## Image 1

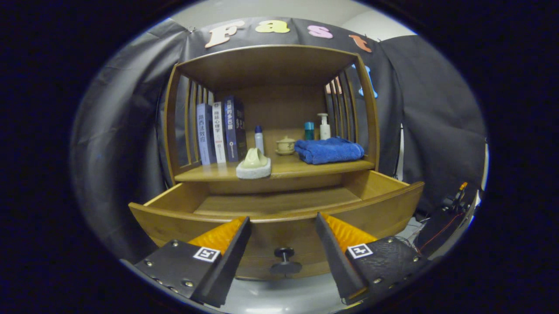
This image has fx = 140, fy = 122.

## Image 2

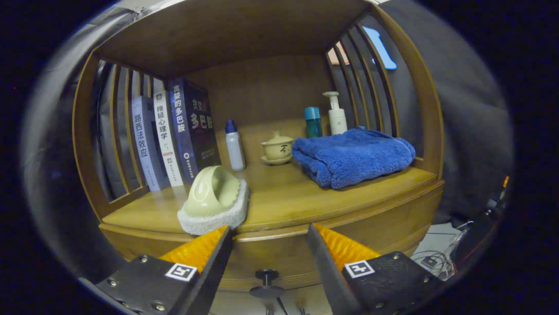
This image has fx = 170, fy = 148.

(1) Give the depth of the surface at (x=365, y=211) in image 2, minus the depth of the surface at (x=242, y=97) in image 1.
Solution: -43.4 centimetres.
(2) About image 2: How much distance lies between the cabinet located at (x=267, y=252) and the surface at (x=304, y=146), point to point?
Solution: 21.0 centimetres.
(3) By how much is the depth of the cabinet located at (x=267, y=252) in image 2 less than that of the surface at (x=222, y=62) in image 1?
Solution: 17.1 centimetres.
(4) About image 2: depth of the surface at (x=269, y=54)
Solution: 43.5 centimetres.
